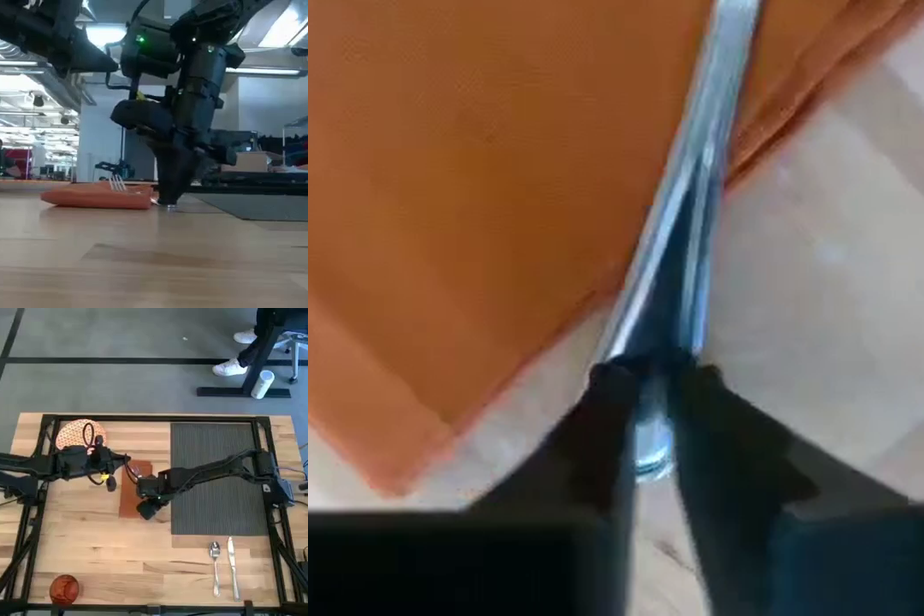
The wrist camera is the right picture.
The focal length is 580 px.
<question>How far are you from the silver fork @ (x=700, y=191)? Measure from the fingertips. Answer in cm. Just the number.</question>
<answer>4.0</answer>
